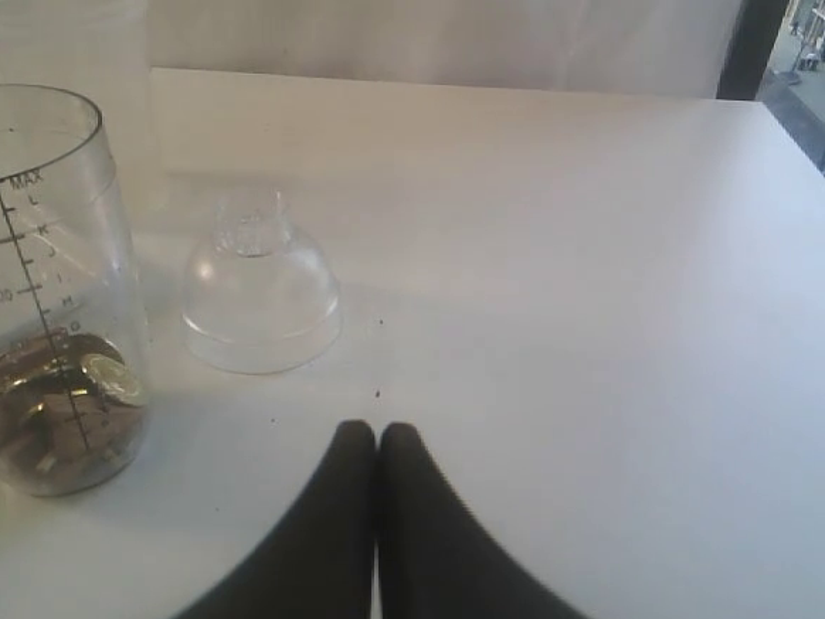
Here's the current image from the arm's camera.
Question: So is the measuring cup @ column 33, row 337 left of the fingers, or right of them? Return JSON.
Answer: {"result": "left"}

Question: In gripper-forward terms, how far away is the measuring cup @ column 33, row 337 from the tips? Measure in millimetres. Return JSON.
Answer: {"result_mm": 123}

